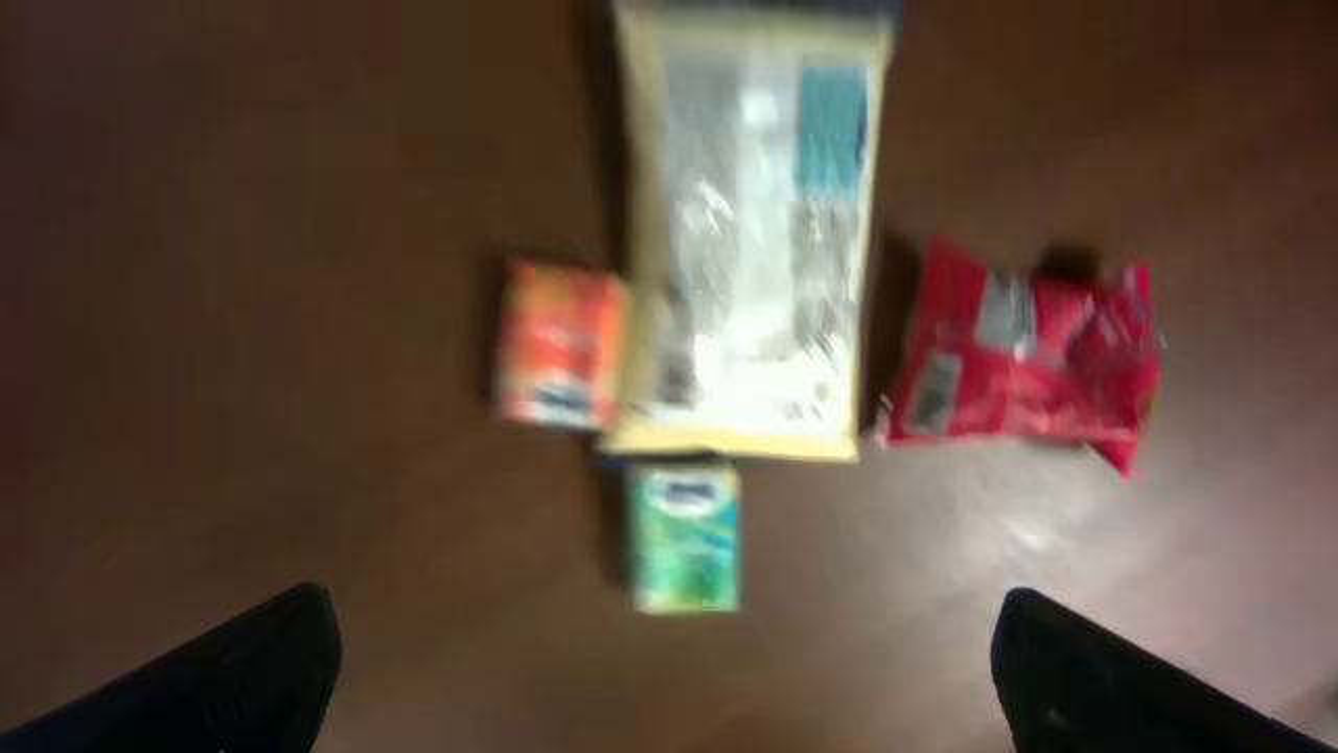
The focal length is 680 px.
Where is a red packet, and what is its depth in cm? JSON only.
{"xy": [559, 352], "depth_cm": 33.1}
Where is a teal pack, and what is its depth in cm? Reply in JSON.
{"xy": [684, 494], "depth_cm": 35.0}
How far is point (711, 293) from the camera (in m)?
0.33
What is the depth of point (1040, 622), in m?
0.08
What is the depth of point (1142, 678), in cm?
6.8
